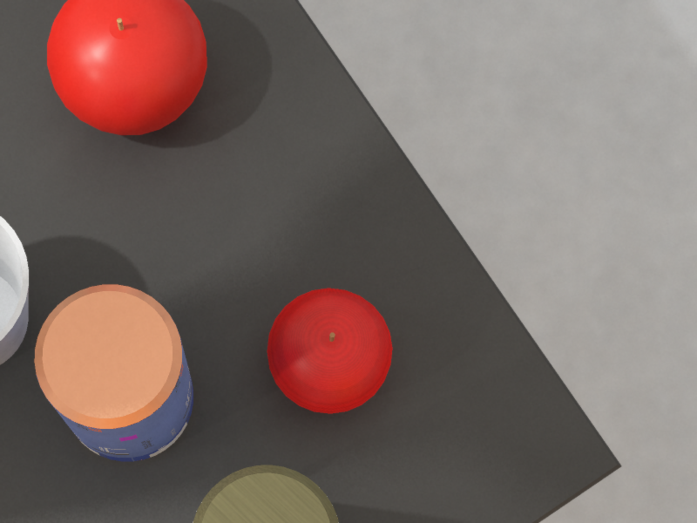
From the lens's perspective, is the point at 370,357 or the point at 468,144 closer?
the point at 370,357

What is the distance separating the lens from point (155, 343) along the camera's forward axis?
757 millimetres

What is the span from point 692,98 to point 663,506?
0.40m

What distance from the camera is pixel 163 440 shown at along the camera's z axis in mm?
835

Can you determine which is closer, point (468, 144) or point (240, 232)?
point (240, 232)

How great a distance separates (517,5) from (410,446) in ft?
2.92

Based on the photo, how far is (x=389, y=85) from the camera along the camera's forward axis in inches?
65.20

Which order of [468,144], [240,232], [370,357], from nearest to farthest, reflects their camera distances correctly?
1. [370,357]
2. [240,232]
3. [468,144]

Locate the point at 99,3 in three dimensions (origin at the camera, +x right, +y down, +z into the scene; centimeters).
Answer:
(-12.5, -12.9, 84.7)

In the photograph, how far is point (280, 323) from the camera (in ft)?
2.76

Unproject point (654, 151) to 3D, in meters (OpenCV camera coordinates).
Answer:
(0.299, -0.108, 1.652)

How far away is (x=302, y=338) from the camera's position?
2.717ft

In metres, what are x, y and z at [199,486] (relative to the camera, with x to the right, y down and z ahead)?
(-0.076, 0.115, 0.864)

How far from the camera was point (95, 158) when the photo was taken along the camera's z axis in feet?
2.97

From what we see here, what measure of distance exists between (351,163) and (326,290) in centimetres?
9.3

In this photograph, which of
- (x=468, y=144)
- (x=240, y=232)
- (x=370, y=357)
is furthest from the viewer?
(x=468, y=144)

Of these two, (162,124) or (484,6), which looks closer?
(162,124)

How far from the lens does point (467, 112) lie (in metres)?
1.65

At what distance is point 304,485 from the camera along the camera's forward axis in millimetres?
745

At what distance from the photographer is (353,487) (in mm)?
867

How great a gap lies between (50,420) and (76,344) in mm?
126

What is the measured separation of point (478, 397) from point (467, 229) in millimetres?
750

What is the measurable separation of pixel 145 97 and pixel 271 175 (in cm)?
9.1
